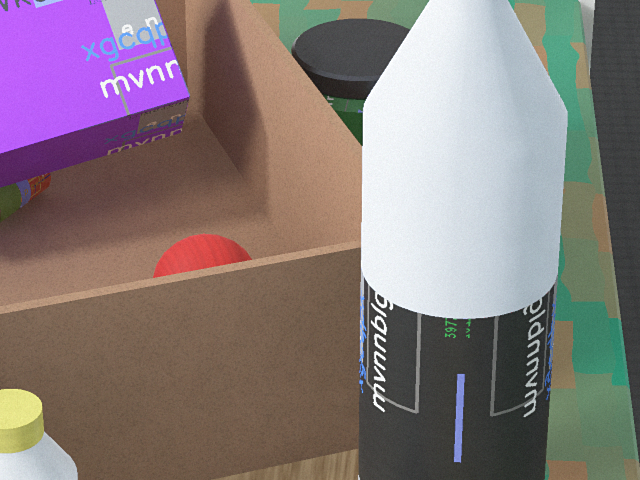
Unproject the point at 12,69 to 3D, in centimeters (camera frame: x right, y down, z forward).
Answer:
(-17.3, -9.6, 131.1)

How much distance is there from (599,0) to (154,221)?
7.531 ft

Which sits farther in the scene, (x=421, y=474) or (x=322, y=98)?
(x=322, y=98)

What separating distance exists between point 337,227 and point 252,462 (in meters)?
0.152

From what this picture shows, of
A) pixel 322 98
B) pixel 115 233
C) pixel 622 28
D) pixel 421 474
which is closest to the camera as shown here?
pixel 421 474

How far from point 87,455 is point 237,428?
0.251 ft

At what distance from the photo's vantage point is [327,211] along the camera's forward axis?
1.267 meters

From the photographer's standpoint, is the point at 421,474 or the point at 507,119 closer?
the point at 507,119

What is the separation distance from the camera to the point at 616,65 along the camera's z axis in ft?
11.133

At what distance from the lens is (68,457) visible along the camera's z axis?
3.391 feet

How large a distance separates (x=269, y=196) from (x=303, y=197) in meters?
0.069

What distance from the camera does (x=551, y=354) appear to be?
1.057 meters

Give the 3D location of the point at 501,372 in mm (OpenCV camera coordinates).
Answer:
(80, 58, 1027)

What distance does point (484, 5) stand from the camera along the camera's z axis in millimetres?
963

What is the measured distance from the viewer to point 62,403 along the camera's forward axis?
1.112 meters

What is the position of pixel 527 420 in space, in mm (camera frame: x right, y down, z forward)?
(93, 81, 1052)

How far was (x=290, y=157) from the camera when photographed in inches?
51.80

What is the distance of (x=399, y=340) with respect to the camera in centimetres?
102.5

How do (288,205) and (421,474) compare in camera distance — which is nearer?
(421,474)

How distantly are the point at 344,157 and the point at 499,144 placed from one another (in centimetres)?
26.0

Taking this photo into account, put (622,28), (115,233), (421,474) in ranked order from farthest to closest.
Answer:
(622,28), (115,233), (421,474)

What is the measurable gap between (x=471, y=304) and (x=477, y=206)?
4.9 centimetres

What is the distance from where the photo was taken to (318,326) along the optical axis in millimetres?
1141
